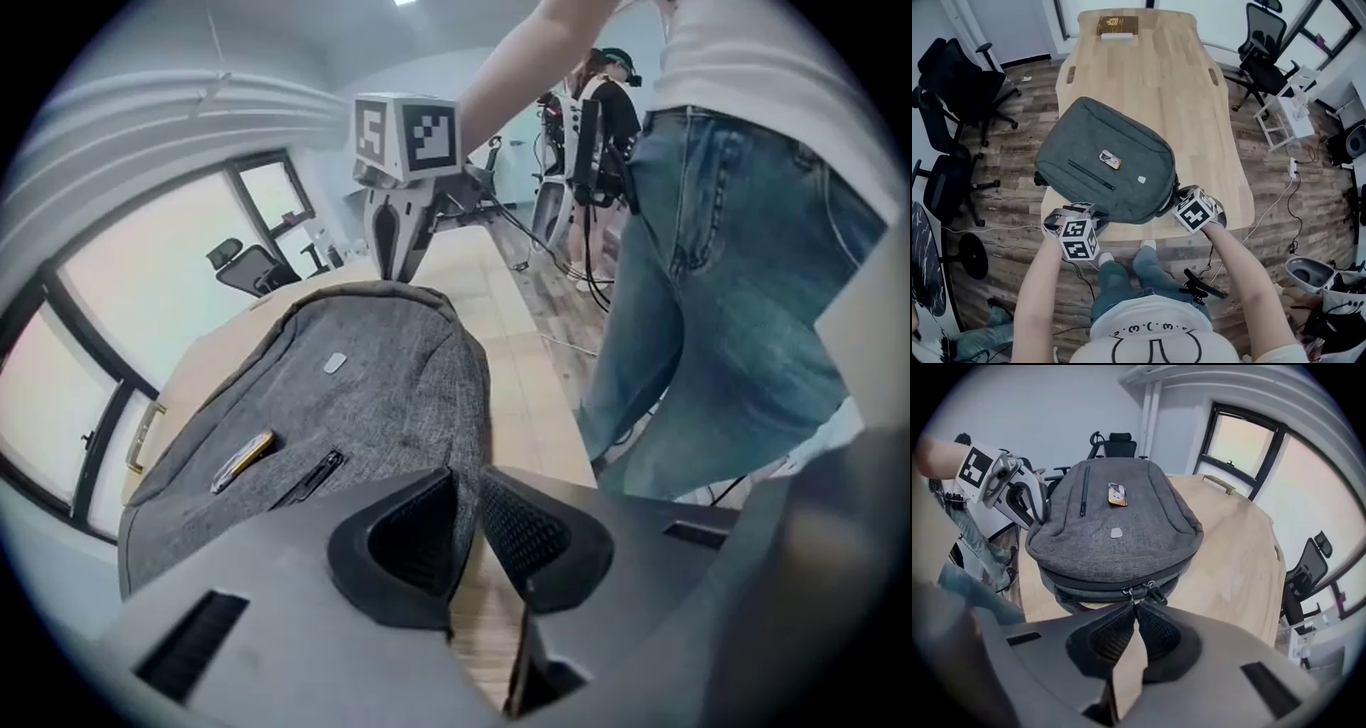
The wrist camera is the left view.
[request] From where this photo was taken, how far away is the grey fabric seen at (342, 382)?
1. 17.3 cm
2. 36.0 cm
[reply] 1
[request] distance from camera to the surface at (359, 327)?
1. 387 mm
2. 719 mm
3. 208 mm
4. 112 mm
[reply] 3
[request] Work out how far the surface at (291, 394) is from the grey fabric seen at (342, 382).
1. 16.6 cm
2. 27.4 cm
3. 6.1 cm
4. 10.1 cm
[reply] 3
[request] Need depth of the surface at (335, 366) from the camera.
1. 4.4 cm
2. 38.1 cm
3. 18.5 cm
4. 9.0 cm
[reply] 3
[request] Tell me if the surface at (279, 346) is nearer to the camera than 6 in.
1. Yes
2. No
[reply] 2
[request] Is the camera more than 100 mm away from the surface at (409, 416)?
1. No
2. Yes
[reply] 2
